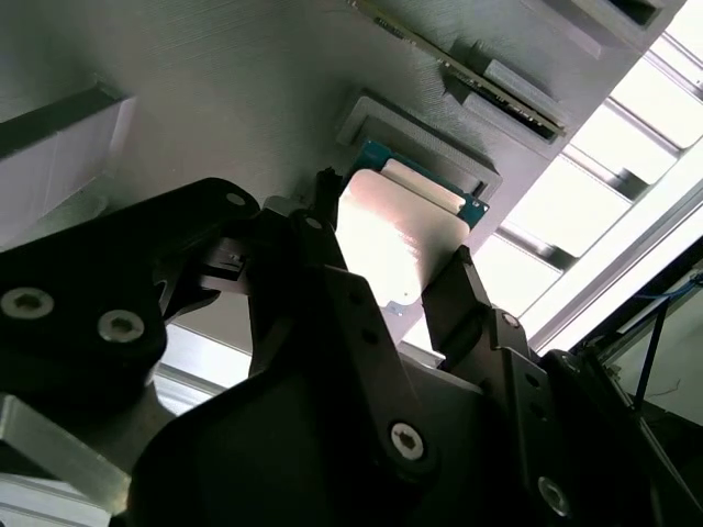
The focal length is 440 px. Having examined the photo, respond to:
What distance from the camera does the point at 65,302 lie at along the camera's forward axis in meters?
0.067

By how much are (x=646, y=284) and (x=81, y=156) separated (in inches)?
9.12

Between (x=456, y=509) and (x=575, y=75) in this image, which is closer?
(x=456, y=509)

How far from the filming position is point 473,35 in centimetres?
13.8

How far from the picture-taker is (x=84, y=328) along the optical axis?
2.52 inches

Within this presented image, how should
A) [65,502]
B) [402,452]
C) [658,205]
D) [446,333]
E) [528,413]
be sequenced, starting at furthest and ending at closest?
[65,502] > [658,205] > [446,333] > [528,413] > [402,452]

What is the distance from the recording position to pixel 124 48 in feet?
0.464

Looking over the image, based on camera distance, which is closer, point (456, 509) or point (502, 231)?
point (456, 509)

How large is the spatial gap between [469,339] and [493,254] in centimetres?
7.3

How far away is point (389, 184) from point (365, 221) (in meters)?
0.014

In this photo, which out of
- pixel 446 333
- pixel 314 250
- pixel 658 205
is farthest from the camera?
pixel 658 205

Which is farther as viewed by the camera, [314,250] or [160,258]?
[314,250]

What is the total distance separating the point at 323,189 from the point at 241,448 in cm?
9.5

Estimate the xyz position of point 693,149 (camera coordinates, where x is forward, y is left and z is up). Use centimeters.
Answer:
(16.3, -13.0, 4.2)

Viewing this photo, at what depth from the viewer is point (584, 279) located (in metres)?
0.195

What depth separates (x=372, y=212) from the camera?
0.465 feet

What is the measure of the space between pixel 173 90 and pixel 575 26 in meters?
0.132

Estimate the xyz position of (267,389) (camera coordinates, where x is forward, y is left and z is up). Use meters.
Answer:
(0.072, 0.014, -0.021)

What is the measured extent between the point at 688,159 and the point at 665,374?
1328mm

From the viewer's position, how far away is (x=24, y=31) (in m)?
0.139

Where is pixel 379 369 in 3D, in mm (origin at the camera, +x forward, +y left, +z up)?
(76, -5, -19)

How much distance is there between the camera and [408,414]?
7.0cm

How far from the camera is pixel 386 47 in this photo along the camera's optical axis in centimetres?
14.0
